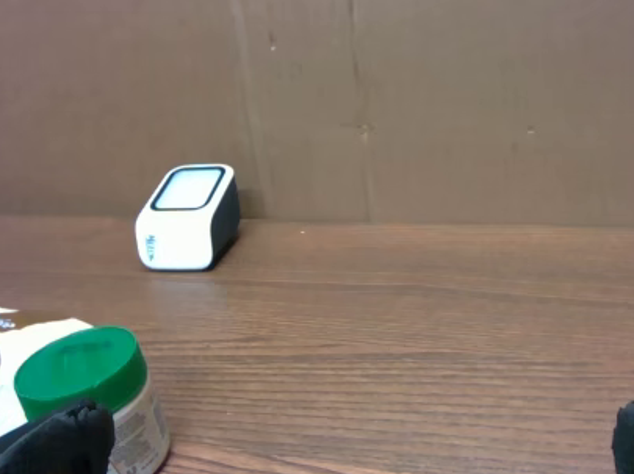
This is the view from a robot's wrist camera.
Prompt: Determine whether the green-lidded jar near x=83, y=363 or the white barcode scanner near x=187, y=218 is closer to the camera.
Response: The green-lidded jar

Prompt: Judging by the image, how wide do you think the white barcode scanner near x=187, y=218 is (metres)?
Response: Approx. 0.116 metres

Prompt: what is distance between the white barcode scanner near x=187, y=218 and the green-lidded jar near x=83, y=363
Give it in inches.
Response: Approx. 11.0 inches

